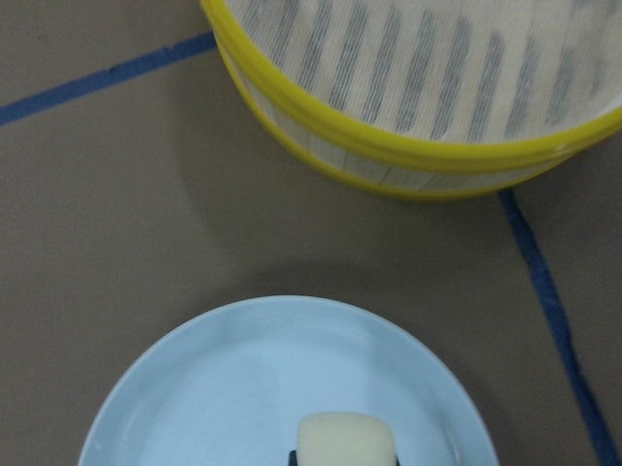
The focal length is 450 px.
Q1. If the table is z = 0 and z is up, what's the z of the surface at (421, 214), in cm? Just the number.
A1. 0.0

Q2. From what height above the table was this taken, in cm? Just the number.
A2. 22.2

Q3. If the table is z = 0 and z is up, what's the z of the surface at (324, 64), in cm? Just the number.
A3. 2.6

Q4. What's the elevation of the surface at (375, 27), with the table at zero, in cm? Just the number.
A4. 2.5

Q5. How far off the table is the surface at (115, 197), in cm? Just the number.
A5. 0.0

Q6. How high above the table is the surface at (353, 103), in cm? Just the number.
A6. 2.5

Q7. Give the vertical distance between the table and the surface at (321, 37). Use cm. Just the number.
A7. 2.6

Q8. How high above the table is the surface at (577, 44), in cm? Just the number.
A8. 2.6

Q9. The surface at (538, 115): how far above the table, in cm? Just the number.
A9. 2.7

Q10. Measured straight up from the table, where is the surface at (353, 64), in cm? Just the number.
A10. 2.5

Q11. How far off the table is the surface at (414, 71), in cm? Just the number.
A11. 2.4

